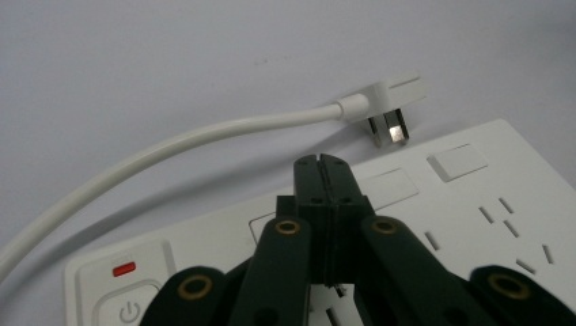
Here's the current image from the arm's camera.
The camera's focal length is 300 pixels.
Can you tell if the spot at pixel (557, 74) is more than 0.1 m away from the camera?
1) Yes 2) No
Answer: 1) Yes
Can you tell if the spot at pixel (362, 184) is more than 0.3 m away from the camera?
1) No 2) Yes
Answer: 1) No
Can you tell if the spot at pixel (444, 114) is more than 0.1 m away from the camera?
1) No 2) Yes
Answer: 2) Yes
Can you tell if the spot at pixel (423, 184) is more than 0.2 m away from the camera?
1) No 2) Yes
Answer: 1) No
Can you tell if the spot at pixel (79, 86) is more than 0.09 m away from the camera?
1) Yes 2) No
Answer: 1) Yes
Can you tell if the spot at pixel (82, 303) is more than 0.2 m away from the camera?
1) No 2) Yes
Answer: 1) No
